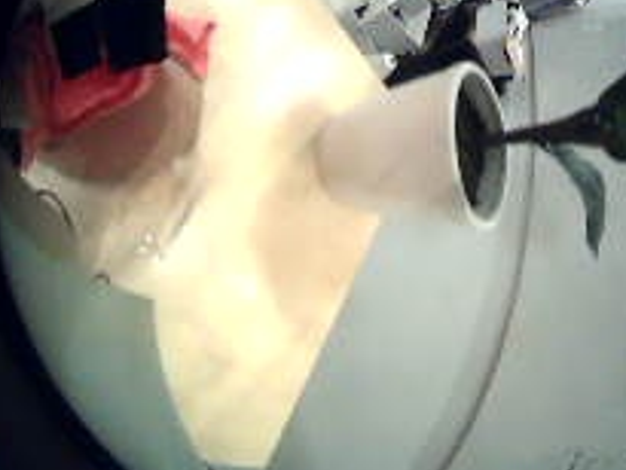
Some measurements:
From the camera's point of view, which is nearer: the surface at (242, 300) or the surface at (508, 35)?
The surface at (242, 300)
Depth of the surface at (294, 224) from the viewer?
0.327 m
At what distance from the camera does the surface at (374, 114) appear?
0.214 m
